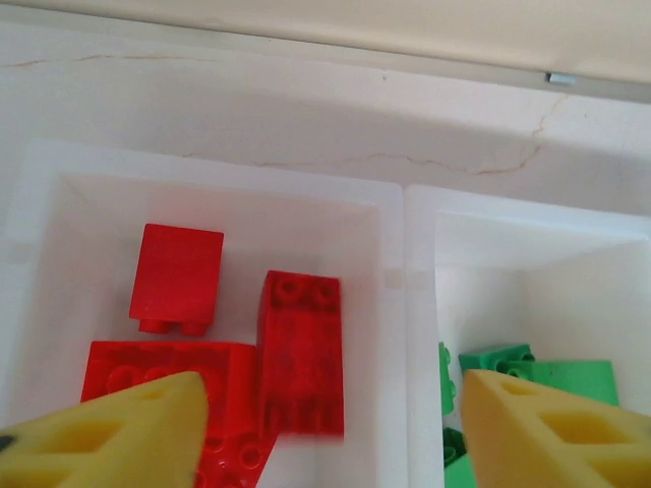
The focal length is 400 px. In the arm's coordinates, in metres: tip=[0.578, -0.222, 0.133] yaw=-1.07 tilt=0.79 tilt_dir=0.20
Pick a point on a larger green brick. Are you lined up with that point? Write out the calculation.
Larger green brick: pixel (586, 378)
Spot straight below the gripper: (289, 382)
Offset right in the picture ≈ 0.130 m
Offset up in the picture ≈ 0.000 m
Picture right, in the arm's axes = (cos(yaw), sin(yaw)) = (cos(-1.07), sin(-1.07)) = (0.480, -0.877)
Picture up, in the arm's axes = (-sin(yaw), cos(yaw)) = (0.877, 0.480)
Move = offset right * picture right + offset up * picture up = 0.130 * (0.480, -0.877) + 0.000 * (0.877, 0.480) = (0.062, -0.114) m
Target = tip + move = (0.578, -0.222) + (0.062, -0.114) = (0.640, -0.336) m
Distance to move = sqrt(0.062^2 + (-0.114)^2) = 0.130 m
Lined up (within 0.02 m)? 0.130 >= 0.02, so no
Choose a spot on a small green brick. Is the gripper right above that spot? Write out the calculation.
Small green brick: pixel (493, 358)
Spot straight below the gripper: (289, 382)
Offset right in the picture ≈ 0.107 m
Offset up in the picture ≈ 0.009 m
Picture right, in the arm's axes = (cos(yaw), sin(yaw)) = (cos(-1.07), sin(-1.07)) = (0.480, -0.877)
Picture up, in the arm's axes = (-sin(yaw), cos(yaw)) = (0.877, 0.480)
Move = offset right * picture right + offset up * picture up = 0.107 * (0.480, -0.877) + 0.009 * (0.877, 0.480) = (0.059, -0.090) m
Target = tip + move = (0.578, -0.222) + (0.059, -0.090) = (0.637, -0.312) m
Distance to move = sqrt(0.059^2 + (-0.090)^2) = 0.108 m
Lined up (within 0.02 m)? 0.108 >= 0.02, so no
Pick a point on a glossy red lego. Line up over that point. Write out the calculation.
Glossy red lego: pixel (177, 275)
Spot straight below the gripper: (289, 382)
Offset right in the picture ≈ -0.043 m
Offset up in the picture ≈ 0.041 m
Picture right, in the arm's axes = (cos(yaw), sin(yaw)) = (cos(-1.07), sin(-1.07)) = (0.480, -0.877)
Picture up, in the arm's axes = (-sin(yaw), cos(yaw)) = (0.877, 0.480)
Move = offset right * picture right + offset up * picture up = -0.043 * (0.480, -0.877) + 0.041 * (0.877, 0.480) = (0.015, 0.057) m
Target = tip + move = (0.578, -0.222) + (0.015, 0.057) = (0.593, -0.165) m
Distance to move = sqrt(0.015^2 + 0.057^2) = 0.059 m
Already lined up (within 0.02 m)? 0.059 >= 0.02, so no
